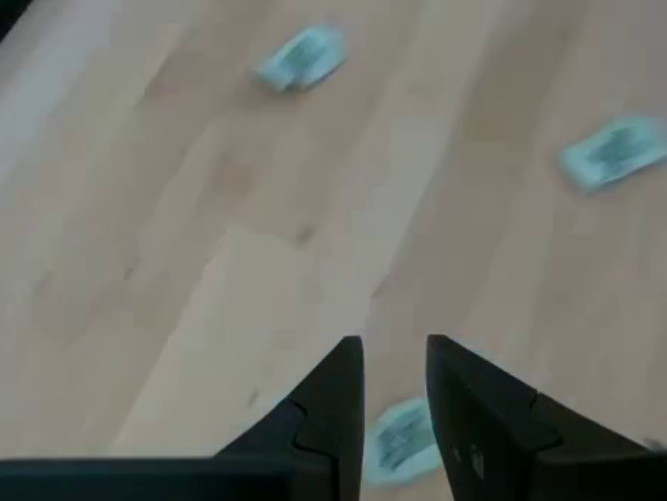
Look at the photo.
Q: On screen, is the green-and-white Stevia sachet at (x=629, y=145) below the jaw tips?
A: No.
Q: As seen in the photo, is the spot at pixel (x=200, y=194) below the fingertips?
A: No.
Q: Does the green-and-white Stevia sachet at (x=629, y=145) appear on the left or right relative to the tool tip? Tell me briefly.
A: Right.
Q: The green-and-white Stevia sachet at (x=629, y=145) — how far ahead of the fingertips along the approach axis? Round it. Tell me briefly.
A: About 7 inches.
